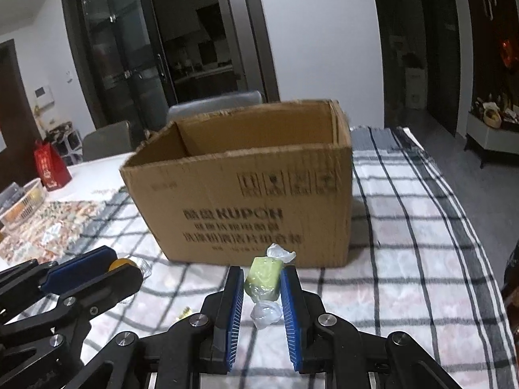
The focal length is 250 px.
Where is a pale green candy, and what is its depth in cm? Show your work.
Position in the image: (261, 284)
Edges: (260, 300), (266, 256)
Size in pixels = √((266 − 260)² + (300 − 256)²) = 44 px
Physical size ≈ 2.4 cm
Depth = focal length × physical size / size in pixels = 250 × 2.4 / 44 = 13.6 cm
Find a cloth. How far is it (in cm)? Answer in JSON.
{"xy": [417, 273], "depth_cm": 23.3}
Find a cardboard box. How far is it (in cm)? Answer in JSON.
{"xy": [219, 186], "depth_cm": 21.8}
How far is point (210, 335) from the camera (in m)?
0.077
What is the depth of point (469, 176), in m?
1.432
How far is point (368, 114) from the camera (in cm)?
123.8
